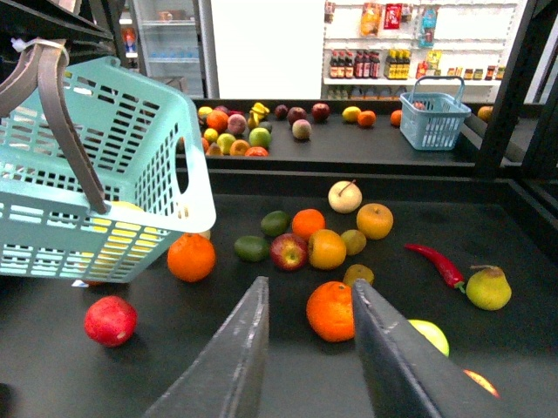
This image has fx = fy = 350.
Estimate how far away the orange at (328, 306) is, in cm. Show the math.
Real size ~ 9.8 cm
Endpoints: (326, 282), (332, 342)
Size in pixels = sqrt((332 - 326)**2 + (342 - 282)**2) = 60 px
Distance = focal length * real size / size in pixels = 350 * 9.8 / 60 = 57.2 cm
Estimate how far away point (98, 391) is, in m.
0.525
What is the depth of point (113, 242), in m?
0.404
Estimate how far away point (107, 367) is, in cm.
55.8
